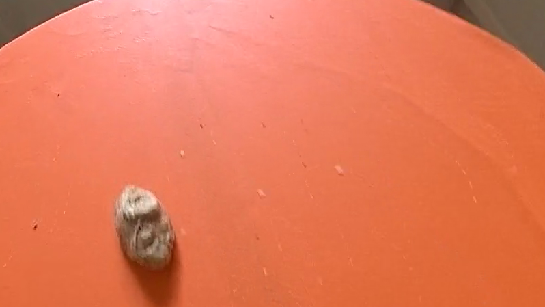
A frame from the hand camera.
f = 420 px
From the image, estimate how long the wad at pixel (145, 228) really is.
3.8 cm
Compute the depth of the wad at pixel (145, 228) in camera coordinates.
17.2 cm
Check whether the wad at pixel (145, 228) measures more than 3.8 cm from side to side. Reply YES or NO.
NO
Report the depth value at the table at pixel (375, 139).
19.9 cm
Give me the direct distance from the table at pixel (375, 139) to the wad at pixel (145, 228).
11.7 cm
